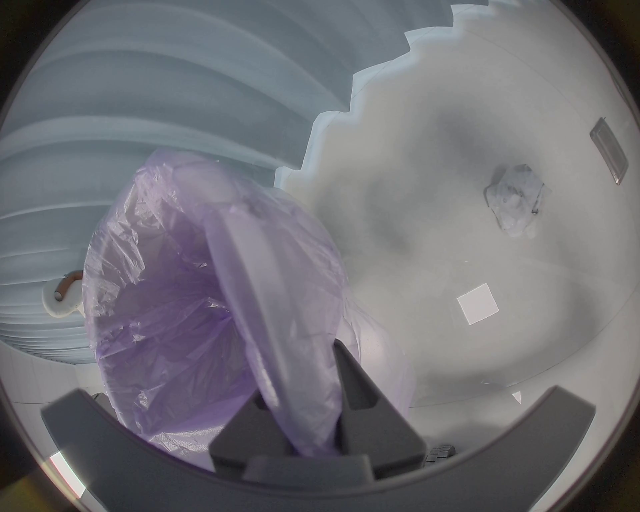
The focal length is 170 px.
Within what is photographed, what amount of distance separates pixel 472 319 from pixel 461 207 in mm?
213

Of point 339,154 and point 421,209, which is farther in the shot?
point 339,154

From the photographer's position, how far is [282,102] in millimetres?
340

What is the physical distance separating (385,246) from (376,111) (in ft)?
1.11

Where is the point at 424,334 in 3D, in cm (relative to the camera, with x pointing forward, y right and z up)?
(31.6, 22.7, -17.1)

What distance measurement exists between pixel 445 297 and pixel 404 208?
0.20 meters

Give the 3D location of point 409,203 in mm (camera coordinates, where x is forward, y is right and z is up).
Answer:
(324, 187, 109)

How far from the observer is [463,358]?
0.834ft

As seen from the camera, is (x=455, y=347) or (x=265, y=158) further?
(x=265, y=158)

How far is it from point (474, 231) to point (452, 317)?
171mm

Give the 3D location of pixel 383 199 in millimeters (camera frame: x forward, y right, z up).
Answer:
(361, 143, 125)

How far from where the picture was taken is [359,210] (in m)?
0.40

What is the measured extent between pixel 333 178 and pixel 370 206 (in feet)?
0.46

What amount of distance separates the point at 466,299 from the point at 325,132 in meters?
0.56

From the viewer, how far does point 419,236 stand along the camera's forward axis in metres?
0.32

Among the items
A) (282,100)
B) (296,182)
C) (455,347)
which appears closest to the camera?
(455,347)

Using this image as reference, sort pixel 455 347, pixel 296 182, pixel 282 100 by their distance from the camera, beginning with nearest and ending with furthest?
pixel 455 347 < pixel 282 100 < pixel 296 182

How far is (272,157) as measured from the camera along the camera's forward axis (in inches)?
15.72

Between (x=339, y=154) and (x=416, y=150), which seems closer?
(x=416, y=150)

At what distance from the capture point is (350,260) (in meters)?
0.43

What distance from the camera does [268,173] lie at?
54.0 cm

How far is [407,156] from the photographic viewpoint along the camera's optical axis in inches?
12.22

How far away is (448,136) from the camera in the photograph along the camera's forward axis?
247 mm
